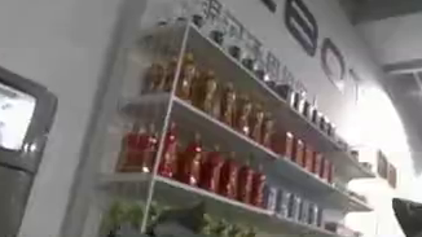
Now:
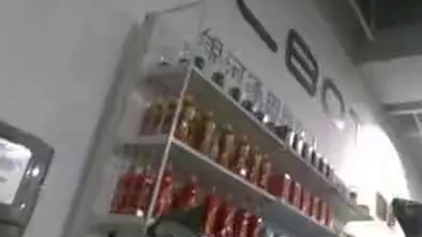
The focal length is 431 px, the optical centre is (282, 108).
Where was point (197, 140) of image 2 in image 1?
[198, 99]
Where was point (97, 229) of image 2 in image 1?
[105, 187]
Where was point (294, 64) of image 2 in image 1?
[293, 23]
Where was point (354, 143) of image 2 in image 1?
[354, 101]
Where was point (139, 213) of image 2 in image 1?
[144, 169]
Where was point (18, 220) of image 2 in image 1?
[27, 167]
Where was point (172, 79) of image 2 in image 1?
[171, 38]
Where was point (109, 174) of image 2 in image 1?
[113, 132]
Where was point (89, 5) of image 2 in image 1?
out of view
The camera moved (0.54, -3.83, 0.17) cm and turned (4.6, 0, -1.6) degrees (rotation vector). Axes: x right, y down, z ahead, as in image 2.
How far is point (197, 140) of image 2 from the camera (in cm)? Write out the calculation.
Match in image 1: (198, 99)
Lens distortion: small
Without the rotation = (198, 99) rotated by (-4.6, 0, 1.6) degrees = (198, 131)
Disparity in y = 131 - 140 = -9 px, too small to triangulate
Estimated depth: about 190.0 cm
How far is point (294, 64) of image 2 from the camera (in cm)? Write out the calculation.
Match in image 1: (293, 23)
Lens distortion: small
Without the rotation = (293, 23) rotated by (-4.6, 0, 1.6) degrees = (295, 59)
Disparity in y = 59 - 64 = -5 px, too small to triangulate
Estimated depth: about 353.9 cm
